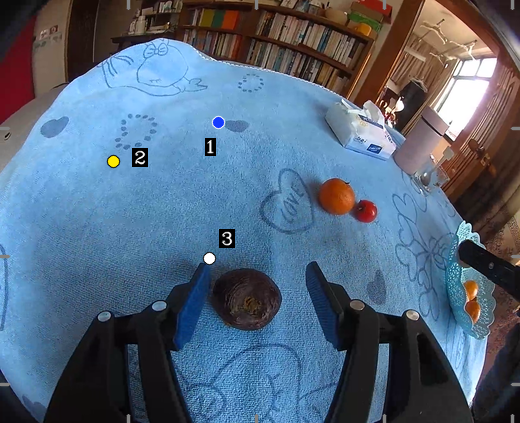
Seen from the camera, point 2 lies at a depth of 0.151 metres.
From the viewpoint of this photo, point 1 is 0.232 metres away.
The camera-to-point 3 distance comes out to 0.139 metres.
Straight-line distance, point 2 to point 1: 0.138 metres.
